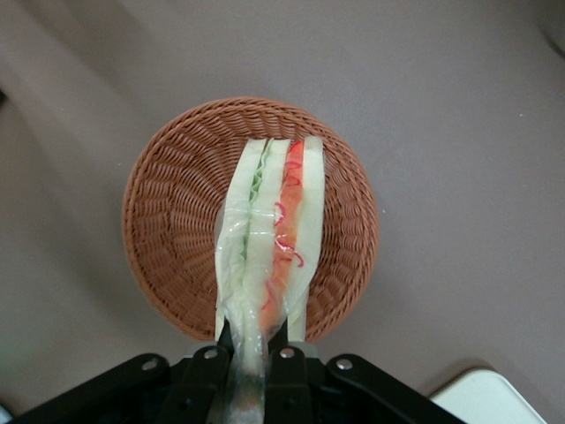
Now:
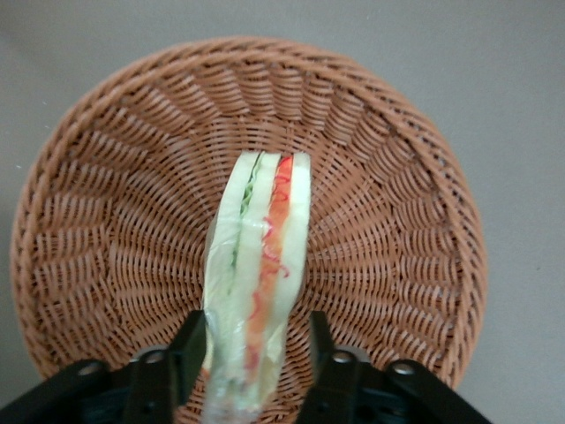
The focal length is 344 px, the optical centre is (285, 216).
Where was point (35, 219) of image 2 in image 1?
[135, 193]
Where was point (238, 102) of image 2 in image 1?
[244, 128]
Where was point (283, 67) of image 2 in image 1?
[266, 113]
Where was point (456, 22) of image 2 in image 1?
[377, 77]
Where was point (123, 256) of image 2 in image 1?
[178, 217]
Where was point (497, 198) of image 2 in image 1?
[405, 186]
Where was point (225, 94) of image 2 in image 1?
[236, 125]
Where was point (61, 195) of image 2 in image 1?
[147, 181]
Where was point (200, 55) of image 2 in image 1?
[222, 106]
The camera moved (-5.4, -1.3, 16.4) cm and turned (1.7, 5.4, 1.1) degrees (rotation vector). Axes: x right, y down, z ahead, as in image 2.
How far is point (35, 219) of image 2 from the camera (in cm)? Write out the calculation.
Same point in image 1: (135, 193)
Lens distortion: small
Corrected for the turn = (135, 193) rotated by (-1.7, -5.4, -1.1) degrees = (95, 206)
Disparity in x = 95 - 35 = 60 px
Pixels from centre = 95 - 285 = -190 px
Depth = (focal length * move right - pixels from centre * move ahead) / disparity = (344 * (-5.4) - (-190) * 16.4) / 60 = (-1857.6 - (-3116)) / 60 = 1258.4 / 60 = 21.0 cm
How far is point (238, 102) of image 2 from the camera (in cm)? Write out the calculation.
Same point in image 1: (244, 128)
Lens distortion: small
Corrected for the turn = (244, 128) rotated by (-1.7, -5.4, -1.1) degrees = (209, 139)
Disparity in y = 139 - 102 = 37 px
Pixels from centre = 139 - 216 = -77 px
Depth = (focal length * move down - pixels from centre * move ahead) / disparity = (344 * (-1.3) - (-77) * 16.4) / 37 = (-447.2 - (-1262.8)) / 37 = 815.6 / 37 = 22.0 cm
